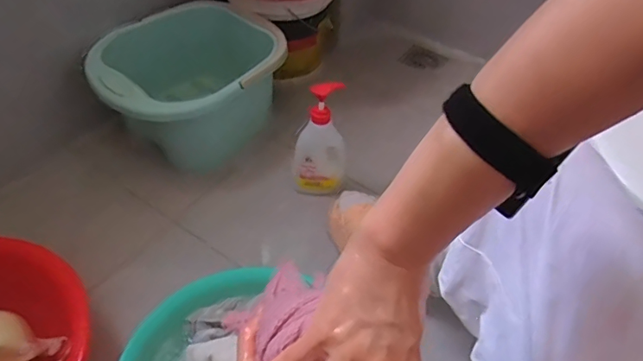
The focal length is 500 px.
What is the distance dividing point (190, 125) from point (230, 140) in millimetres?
90

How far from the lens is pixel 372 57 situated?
1.29 metres

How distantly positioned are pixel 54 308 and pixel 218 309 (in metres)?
0.27

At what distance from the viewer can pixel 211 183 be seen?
1.01 m

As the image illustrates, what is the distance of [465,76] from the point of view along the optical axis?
128.9 centimetres

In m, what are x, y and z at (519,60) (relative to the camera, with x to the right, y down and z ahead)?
(0.098, -0.059, 0.246)

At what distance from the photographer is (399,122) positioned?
120.0 cm

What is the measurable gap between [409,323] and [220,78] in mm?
913

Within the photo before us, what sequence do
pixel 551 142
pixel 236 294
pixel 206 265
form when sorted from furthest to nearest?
pixel 206 265
pixel 236 294
pixel 551 142

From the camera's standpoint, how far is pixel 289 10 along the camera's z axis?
3.541 ft

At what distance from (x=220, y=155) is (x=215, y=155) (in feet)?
0.04

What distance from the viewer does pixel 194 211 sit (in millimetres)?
957

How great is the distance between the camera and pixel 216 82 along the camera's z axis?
3.740ft

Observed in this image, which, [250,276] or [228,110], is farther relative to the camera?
[228,110]

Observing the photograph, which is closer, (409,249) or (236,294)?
(409,249)

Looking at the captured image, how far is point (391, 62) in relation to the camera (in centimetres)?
131.7

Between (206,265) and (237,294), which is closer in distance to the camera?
(237,294)

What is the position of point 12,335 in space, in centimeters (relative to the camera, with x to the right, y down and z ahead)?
(-41.6, 20.9, 66.9)

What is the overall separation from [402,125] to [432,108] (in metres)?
0.09

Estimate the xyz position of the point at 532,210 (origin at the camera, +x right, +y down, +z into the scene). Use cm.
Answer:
(18.1, 2.6, 42.6)

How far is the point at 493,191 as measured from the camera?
28.5 centimetres

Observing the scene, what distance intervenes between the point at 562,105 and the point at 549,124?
0.041 ft

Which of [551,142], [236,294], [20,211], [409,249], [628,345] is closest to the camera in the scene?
[551,142]
